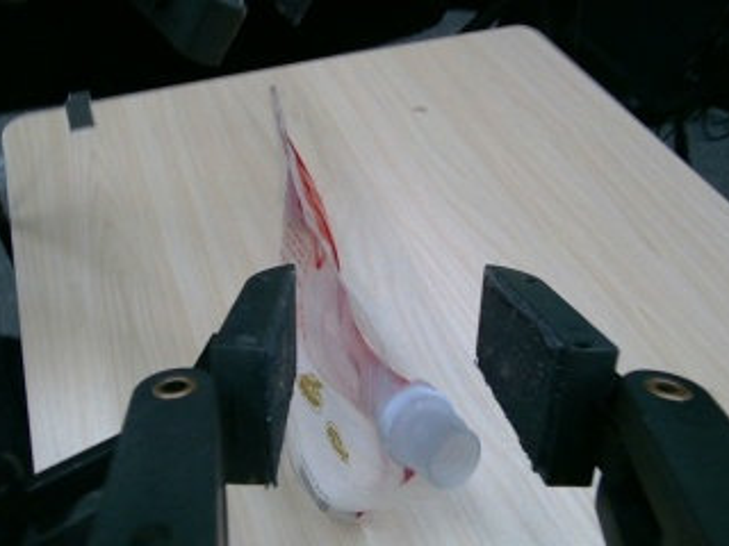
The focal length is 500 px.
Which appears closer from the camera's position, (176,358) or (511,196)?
(176,358)

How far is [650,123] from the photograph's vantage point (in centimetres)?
153.2

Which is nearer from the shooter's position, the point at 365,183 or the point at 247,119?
the point at 365,183

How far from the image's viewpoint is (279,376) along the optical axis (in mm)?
75

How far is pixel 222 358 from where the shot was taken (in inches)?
2.66

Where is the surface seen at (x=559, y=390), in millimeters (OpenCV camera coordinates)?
(29, 18, 75)

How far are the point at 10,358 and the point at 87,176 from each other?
162mm

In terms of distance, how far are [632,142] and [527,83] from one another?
126 millimetres

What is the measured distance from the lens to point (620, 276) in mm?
409

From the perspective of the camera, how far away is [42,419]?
0.970 ft

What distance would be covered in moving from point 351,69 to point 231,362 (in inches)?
20.38

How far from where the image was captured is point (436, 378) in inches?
13.40

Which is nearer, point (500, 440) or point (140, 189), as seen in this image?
point (500, 440)

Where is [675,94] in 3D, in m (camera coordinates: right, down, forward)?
(0.917, -0.528, 1.487)

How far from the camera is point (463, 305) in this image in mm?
376

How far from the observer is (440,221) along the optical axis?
1.382 ft

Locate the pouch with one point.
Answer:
(313,262)

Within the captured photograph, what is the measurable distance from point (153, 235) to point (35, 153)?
0.147m
